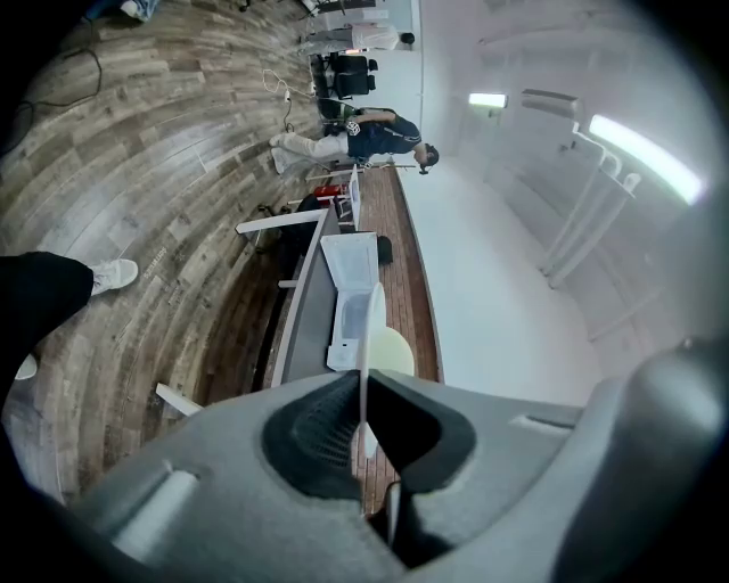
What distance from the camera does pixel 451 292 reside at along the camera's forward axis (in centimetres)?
132.3

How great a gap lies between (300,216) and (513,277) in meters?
1.88

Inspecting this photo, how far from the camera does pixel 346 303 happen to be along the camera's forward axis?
102.8cm

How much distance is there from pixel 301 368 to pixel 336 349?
25.8 centimetres

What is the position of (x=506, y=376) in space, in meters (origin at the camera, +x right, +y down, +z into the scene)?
(0.973, 0.593, 0.910)

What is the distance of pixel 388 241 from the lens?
174.1 centimetres

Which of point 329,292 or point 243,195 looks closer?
point 329,292

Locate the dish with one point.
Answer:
[365, 330]

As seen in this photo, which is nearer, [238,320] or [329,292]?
[329,292]

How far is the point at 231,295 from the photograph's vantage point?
1.03 meters

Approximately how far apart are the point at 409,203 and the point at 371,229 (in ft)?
2.17

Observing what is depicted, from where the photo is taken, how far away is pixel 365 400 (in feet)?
0.32

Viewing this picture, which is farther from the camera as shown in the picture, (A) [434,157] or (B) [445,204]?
(B) [445,204]

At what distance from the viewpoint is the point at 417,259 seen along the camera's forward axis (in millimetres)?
1726

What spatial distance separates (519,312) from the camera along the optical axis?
1.15 m

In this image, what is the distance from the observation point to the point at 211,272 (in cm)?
85.3

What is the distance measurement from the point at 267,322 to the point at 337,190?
2073mm

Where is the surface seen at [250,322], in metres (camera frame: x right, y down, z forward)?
(-0.900, 0.256, 1.193)
